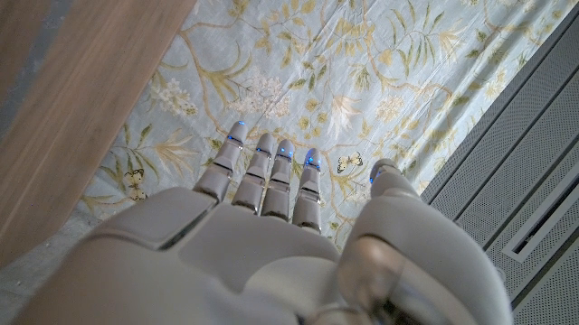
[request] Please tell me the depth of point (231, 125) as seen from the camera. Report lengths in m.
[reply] 0.513 metres or so.
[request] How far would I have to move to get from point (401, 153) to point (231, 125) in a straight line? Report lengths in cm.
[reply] Best guess: 51.7 centimetres.
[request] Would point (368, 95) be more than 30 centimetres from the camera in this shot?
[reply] yes
